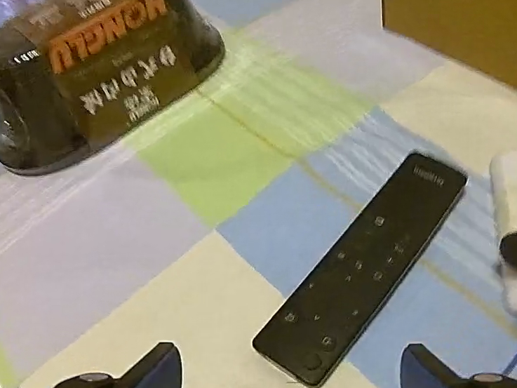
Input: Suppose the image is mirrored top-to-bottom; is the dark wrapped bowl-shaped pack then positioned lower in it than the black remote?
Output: yes
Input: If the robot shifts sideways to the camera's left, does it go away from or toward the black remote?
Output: away from
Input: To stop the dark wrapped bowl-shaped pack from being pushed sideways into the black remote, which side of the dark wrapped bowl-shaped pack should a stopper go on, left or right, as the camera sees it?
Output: right
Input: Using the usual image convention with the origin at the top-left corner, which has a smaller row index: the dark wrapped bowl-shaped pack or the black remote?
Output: the dark wrapped bowl-shaped pack
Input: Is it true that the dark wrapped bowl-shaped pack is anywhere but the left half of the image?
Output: no
